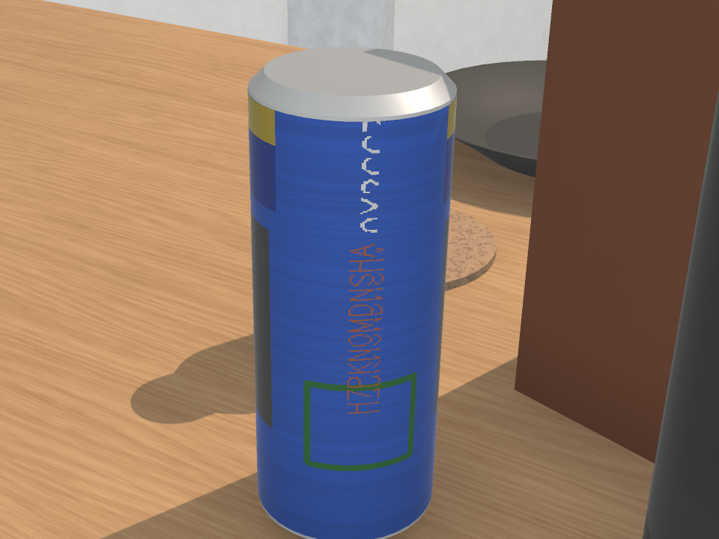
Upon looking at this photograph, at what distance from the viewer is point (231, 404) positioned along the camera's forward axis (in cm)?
37.8

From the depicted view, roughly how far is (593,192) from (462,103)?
0.32 m

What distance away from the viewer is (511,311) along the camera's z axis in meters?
0.44

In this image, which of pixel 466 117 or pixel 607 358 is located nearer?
pixel 607 358

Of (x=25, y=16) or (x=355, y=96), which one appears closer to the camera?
(x=355, y=96)

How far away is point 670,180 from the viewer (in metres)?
0.32

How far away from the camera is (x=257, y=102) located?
0.26 metres

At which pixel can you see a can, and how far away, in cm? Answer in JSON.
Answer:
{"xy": [348, 285], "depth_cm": 27.1}

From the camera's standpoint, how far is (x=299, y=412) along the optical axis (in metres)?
0.29

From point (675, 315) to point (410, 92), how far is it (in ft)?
0.41

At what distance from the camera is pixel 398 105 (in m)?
0.26

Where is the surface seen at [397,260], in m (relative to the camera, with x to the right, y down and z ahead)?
(0.009, -0.002, 0.271)

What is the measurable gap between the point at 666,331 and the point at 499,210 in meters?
0.21

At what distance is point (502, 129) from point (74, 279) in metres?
0.29

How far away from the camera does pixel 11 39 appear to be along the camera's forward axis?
0.82 meters

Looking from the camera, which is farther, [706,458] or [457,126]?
[457,126]

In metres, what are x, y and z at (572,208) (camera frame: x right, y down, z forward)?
(0.068, -0.020, 0.347)

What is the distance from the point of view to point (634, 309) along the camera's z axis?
1.115 ft
